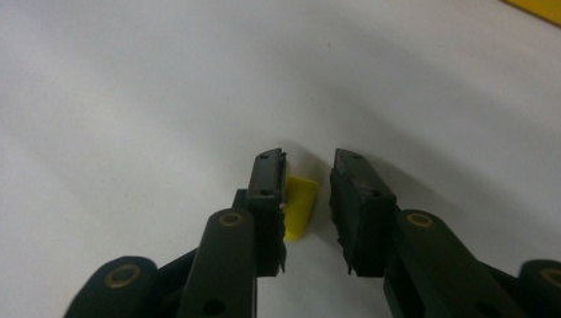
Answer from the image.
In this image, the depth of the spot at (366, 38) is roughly 12.3 centimeters.
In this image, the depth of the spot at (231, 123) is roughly 12.5 centimeters.
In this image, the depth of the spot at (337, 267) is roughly 11.1 centimeters.
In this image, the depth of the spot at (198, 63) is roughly 13.1 centimeters.
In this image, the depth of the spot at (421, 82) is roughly 11.7 centimeters.
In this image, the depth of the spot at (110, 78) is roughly 13.6 centimeters.
